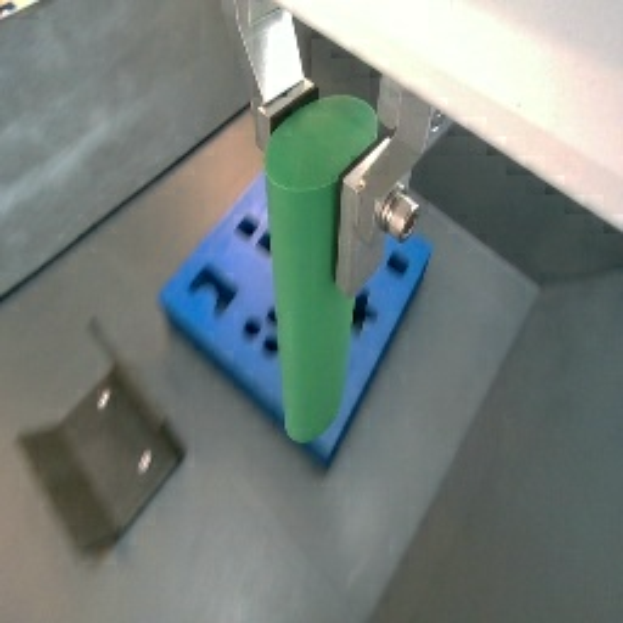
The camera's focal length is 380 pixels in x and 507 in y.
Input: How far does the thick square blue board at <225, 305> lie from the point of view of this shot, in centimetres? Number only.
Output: 44.9
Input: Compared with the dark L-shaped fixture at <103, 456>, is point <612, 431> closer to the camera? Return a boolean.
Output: True
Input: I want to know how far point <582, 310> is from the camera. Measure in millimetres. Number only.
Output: 413
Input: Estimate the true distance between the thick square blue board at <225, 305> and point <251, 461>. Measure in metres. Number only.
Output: 0.139
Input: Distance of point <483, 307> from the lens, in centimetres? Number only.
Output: 47.7
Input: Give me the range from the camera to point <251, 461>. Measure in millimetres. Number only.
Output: 395
